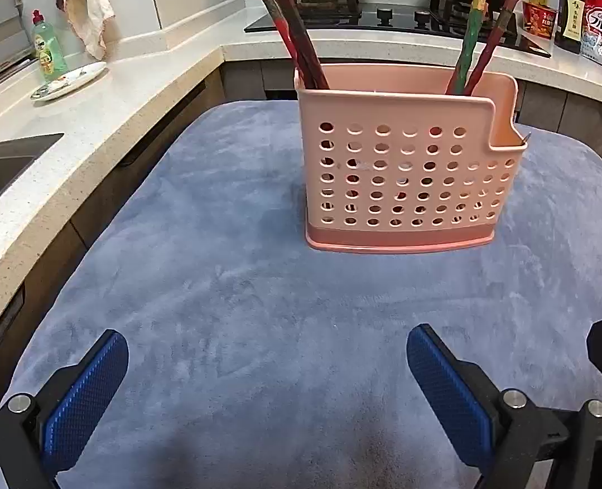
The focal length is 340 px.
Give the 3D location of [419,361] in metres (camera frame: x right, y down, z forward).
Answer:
(0.040, 0.039, 0.106)

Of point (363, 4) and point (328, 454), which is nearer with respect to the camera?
point (328, 454)

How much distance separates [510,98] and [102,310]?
398 mm

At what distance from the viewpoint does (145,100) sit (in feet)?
1.448

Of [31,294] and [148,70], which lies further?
[148,70]

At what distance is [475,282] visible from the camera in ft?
0.878

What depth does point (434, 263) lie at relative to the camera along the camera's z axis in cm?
28.5

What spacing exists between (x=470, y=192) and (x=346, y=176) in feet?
0.345

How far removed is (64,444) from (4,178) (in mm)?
631

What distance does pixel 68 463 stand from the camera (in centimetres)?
5.8

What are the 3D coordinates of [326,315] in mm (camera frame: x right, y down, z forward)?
(20, 54, 257)

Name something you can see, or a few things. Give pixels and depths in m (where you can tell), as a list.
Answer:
- white counter (152,90): 0.470 m
- pink holder (409,168): 0.235 m
- green soap bottle (43,48): 0.599 m
- small plate (68,81)

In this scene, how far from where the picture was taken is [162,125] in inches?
18.96

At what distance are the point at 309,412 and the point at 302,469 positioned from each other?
1.56 inches

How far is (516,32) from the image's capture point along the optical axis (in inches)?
25.36

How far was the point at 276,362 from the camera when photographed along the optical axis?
0.232 metres

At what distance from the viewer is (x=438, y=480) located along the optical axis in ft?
0.551
